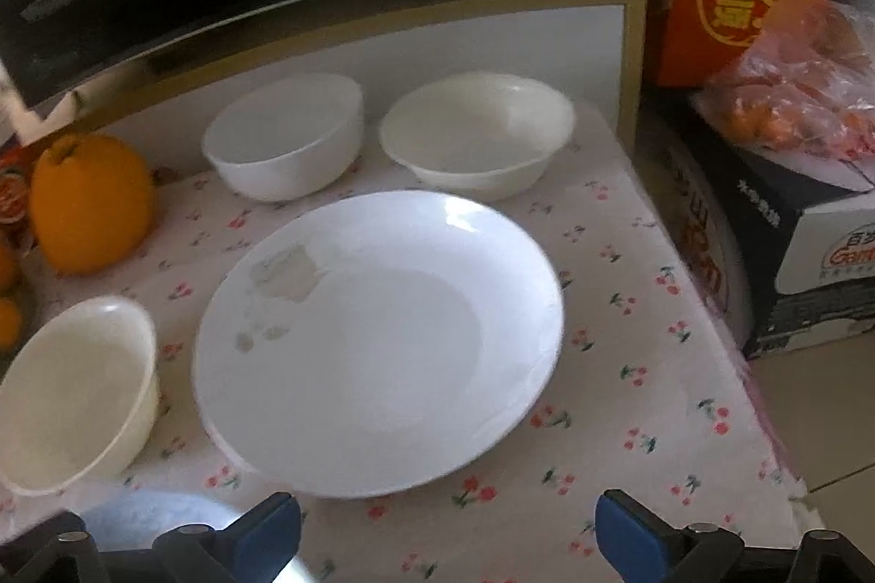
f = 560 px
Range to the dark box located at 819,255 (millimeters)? Its depth is about 461 millimeters.
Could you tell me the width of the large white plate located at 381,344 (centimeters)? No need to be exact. 18 centimeters, roughly.
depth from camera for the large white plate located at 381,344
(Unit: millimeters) Roughly 283 millimeters.
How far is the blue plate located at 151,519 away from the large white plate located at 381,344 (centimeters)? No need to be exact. approx 14 centimeters
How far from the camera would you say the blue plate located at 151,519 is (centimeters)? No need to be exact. It's 21 centimeters away.
